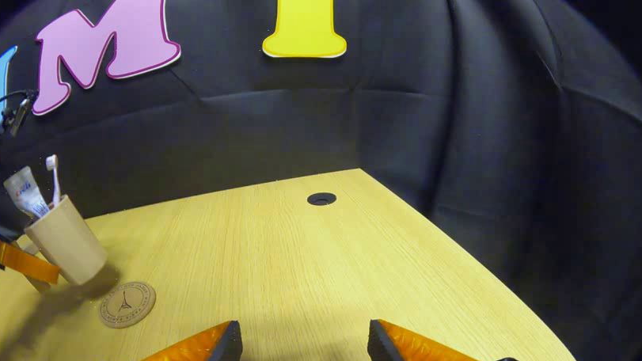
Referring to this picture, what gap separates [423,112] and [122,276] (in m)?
0.676

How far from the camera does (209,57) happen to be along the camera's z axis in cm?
39.0

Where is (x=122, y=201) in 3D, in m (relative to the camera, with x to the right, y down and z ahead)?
(-0.459, 0.037, 0.457)

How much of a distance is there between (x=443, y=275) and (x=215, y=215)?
14.88 inches

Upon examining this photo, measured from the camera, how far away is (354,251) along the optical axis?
0.311 metres

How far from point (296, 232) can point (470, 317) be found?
0.872 feet

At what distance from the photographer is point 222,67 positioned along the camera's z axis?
40.9cm

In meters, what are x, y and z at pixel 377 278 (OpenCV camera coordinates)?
(0.067, 0.122, 0.261)

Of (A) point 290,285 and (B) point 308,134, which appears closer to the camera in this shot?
(A) point 290,285

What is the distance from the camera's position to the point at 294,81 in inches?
18.28

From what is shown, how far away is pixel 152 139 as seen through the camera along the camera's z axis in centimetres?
42.4

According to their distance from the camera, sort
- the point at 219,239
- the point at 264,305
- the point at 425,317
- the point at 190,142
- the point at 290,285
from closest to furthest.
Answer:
the point at 425,317 < the point at 264,305 < the point at 290,285 < the point at 219,239 < the point at 190,142

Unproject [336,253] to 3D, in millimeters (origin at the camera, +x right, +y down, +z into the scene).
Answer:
(21, 104, 309)

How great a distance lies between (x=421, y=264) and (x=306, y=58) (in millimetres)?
445

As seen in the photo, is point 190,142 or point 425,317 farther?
point 190,142

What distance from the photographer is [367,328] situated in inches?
7.63

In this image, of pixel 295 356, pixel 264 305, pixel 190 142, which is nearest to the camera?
pixel 295 356

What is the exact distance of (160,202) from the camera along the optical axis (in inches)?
19.42

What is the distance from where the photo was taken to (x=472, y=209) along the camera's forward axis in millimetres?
510

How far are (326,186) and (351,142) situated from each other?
13.5 centimetres

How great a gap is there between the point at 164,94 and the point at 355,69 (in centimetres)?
38.1

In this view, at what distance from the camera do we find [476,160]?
48.6 cm
